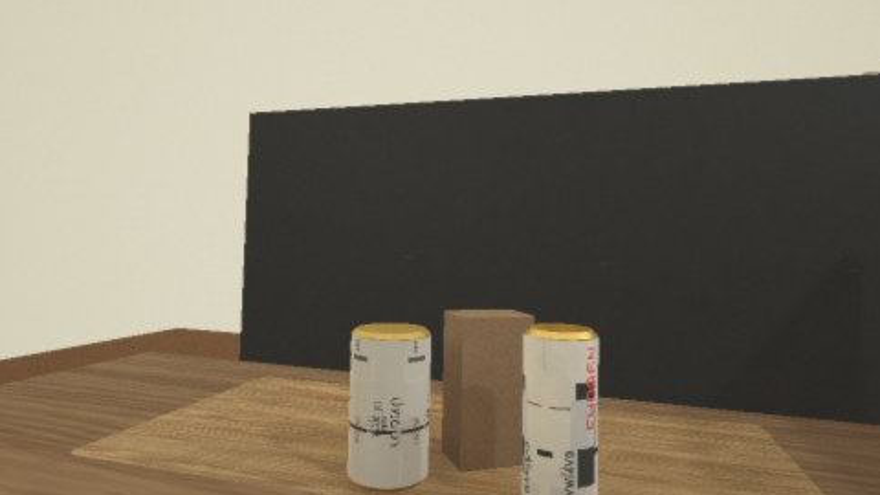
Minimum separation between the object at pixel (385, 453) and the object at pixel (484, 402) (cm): 2.8
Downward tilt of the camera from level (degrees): 0
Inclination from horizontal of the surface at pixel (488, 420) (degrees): 90
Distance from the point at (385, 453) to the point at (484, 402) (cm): 9.9
